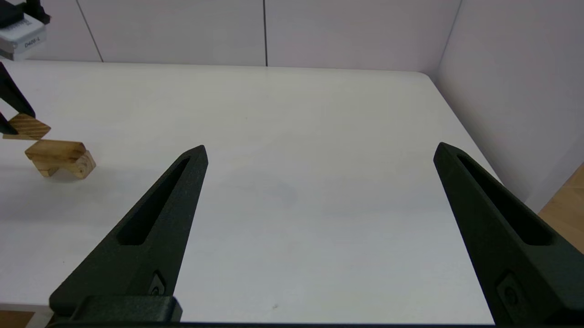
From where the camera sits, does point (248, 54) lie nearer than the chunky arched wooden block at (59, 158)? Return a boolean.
false

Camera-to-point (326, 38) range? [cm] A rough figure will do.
about 61 cm

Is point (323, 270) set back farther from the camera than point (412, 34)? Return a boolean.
false

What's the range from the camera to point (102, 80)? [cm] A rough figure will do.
about 61 cm

